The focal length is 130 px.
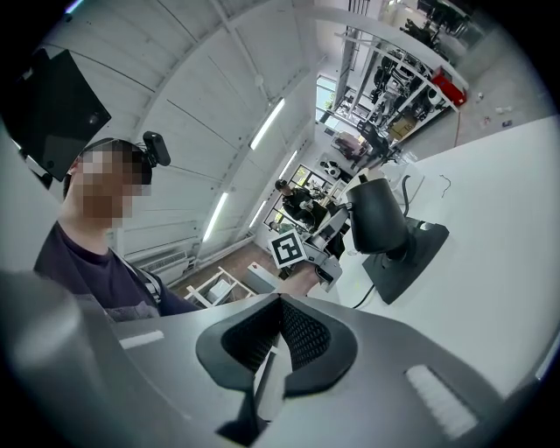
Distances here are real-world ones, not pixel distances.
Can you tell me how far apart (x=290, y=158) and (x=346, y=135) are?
9.804 feet

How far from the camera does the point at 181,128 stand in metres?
1.229

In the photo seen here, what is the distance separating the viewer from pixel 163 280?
6.753ft

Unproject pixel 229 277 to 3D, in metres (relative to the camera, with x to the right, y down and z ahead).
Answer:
(-1.247, 1.246, 2.991)

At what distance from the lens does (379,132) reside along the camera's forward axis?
85.45 inches

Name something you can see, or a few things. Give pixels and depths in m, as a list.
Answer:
- kettle (378, 213): 0.234 m

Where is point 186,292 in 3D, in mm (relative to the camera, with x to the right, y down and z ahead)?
(-2156, 1514, 2478)

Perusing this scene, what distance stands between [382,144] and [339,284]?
3108 millimetres

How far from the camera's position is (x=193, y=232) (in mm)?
2790

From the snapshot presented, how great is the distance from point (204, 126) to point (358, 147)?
19.509 ft

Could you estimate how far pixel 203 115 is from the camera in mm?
1362

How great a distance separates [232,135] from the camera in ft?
6.745

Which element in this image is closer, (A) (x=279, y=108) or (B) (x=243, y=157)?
(A) (x=279, y=108)

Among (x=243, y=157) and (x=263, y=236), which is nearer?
(x=243, y=157)

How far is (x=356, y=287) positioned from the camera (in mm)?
373

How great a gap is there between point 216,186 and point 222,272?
6.570 feet

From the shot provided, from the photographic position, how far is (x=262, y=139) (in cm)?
287.1

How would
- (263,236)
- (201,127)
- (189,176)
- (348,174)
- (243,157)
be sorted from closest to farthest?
(201,127) < (189,176) < (243,157) < (348,174) < (263,236)
